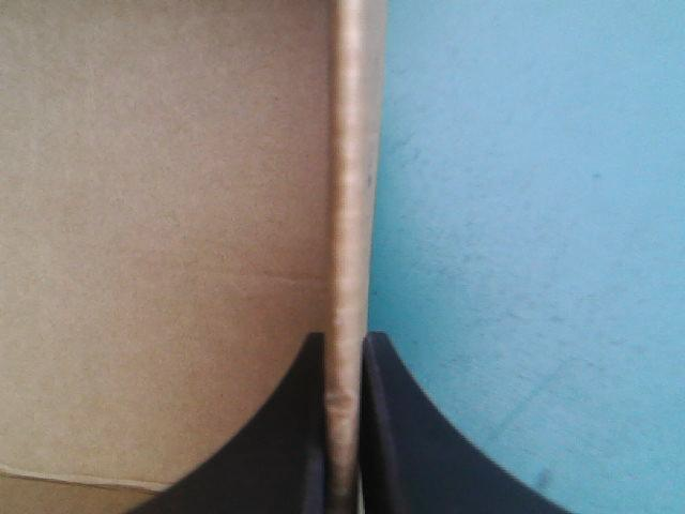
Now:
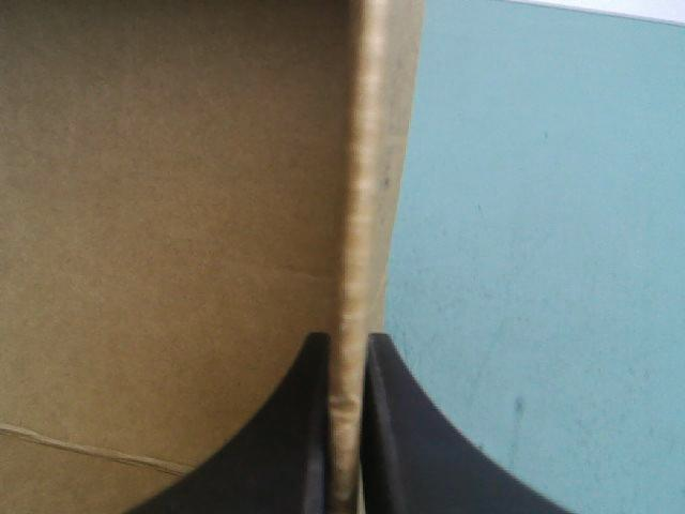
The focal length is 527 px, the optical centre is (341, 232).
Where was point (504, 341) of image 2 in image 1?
[536, 371]
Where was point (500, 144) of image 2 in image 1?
[634, 55]
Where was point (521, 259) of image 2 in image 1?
[604, 257]
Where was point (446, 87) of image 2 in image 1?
out of view
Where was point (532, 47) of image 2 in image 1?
out of view
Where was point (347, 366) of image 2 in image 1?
moved
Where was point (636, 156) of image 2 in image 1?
out of view
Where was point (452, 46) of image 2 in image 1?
out of view
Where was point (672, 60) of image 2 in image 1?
out of view
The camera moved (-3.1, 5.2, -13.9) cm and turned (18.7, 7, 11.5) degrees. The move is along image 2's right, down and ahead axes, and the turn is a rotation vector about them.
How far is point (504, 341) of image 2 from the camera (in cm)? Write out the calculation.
Match in image 1: (536, 371)
Lens distortion: small
With the camera's turn undone = (536, 371) rotated by (-18.7, -7, -11.5) degrees = (531, 525)
Parallax in y = 525 - 341 = 184 px
Pixels from centre = 525 - 232 = 293 px
Depth = (focal length × move down - pixels from centre × move ahead) / parallax = (527 × 5.2 - 293 × (-13.9)) / 184 = (2740.4 - (-4072.7)) / 184 = 6813.1 / 184 = 37.0 cm
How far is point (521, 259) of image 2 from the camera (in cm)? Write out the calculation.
Match in image 1: (604, 257)
Lens distortion: small
With the camera's turn undone = (604, 257) rotated by (-18.7, -7, -11.5) degrees = (556, 383)
Parallax in y = 383 - 259 = 124 px
Pixels from centre = 383 - 232 = 151 px
Depth = (focal length × move down - pixels from centre × move ahead) / parallax = (527 × 5.2 - 151 × (-13.9)) / 124 = (2740.4 - (-2098.9)) / 124 = 4839.3 / 124 = 39.0 cm
